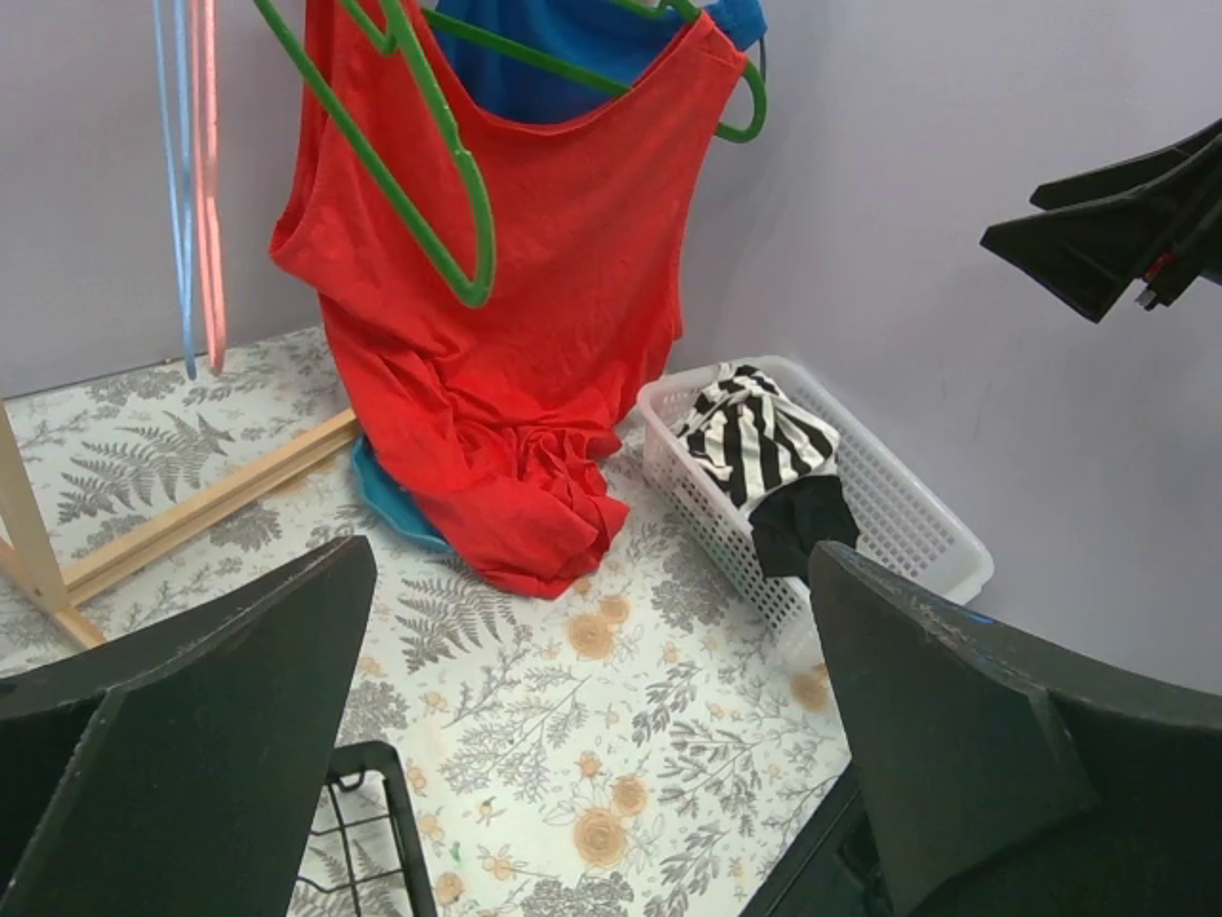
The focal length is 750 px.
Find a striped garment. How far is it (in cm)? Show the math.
Position in the image: (745, 430)
Edges: (698, 397), (799, 479)
Apparent span = √((799 - 698)² + (479 - 397)²) = 130 px
True span ≈ 14.1 cm
Depth = focal length × true span / apparent span = 750 × 14.1 / 130 = 81.3 cm
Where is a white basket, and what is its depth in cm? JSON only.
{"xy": [913, 535], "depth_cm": 82.2}
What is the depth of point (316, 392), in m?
0.768
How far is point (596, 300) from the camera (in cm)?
76.5
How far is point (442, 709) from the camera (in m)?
0.582
